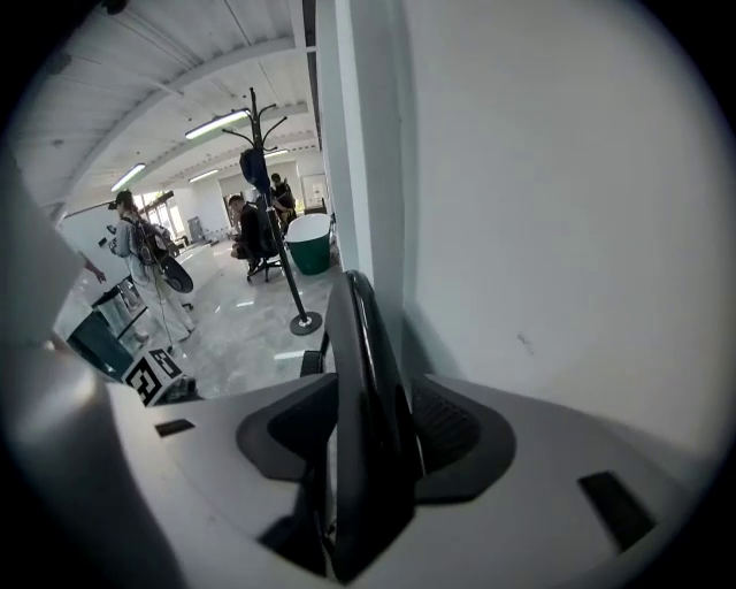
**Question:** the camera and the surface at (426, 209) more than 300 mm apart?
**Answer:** No

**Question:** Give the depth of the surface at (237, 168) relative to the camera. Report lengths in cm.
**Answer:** 381.5 cm

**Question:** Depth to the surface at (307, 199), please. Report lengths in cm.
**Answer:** 395.3 cm

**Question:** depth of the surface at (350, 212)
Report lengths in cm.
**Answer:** 94.2 cm

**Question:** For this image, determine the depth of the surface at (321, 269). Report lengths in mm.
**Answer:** 2396 mm

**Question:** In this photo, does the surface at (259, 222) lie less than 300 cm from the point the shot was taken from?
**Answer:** Yes

